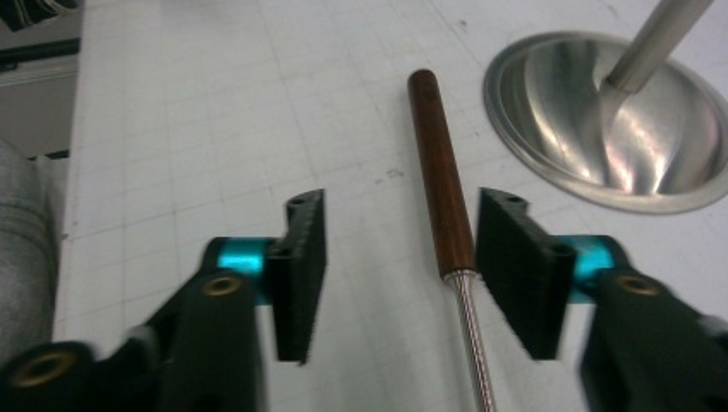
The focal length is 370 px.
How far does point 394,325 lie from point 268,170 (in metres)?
0.10

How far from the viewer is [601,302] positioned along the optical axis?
64 millimetres

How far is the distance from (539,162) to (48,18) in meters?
1.81

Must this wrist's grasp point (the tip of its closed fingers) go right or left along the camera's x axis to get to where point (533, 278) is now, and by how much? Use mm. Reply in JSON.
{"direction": "right", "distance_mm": 26}

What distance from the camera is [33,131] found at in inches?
40.35

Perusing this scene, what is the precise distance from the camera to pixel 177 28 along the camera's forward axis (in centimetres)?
26.1

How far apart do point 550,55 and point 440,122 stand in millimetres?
105

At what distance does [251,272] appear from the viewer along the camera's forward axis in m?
0.07

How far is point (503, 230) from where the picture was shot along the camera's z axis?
0.292 feet

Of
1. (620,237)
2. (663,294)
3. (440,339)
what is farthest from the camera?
(620,237)

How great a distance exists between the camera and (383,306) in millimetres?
159

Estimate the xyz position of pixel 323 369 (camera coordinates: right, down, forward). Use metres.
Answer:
(-0.016, 0.065, 0.146)

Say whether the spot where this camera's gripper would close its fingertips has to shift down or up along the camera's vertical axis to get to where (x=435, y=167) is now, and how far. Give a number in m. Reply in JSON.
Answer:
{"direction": "up", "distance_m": 0.025}

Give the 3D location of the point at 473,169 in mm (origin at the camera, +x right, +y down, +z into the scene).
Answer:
(57, -19, 195)

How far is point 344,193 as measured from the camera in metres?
0.19

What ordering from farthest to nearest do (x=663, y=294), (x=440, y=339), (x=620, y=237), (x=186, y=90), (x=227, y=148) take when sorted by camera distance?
(x=186, y=90), (x=227, y=148), (x=620, y=237), (x=440, y=339), (x=663, y=294)

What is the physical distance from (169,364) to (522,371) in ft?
0.45

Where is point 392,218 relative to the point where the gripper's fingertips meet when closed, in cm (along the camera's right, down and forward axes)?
(0.5, 0.0, 6.7)

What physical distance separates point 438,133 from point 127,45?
0.719 feet

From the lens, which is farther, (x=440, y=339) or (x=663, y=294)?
(x=440, y=339)

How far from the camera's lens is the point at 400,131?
209 mm

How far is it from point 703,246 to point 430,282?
0.13 metres

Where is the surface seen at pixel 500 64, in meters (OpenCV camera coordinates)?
(0.088, -0.090, 0.238)

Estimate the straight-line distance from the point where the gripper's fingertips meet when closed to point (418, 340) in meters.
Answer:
0.06

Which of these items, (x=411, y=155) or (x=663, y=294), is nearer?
(x=663, y=294)

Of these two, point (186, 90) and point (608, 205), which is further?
point (186, 90)

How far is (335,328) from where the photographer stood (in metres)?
0.15
